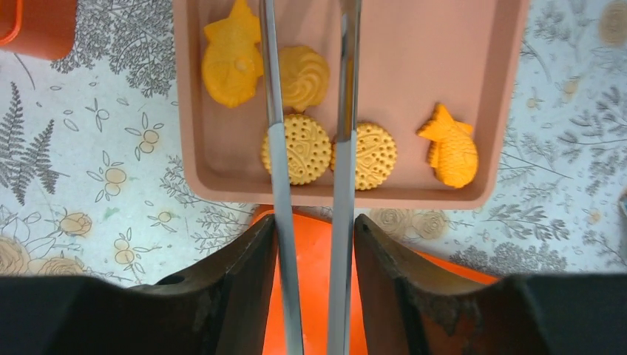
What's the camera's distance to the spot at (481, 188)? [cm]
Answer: Close to 24.6 cm.
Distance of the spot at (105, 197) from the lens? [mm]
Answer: Maybe 221 mm.
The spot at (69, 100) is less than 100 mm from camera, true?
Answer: No.
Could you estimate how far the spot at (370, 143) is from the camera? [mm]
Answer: Approximately 224 mm.
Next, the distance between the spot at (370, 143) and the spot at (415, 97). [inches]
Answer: Approximately 2.0 in.
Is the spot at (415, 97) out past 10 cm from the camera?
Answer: Yes.
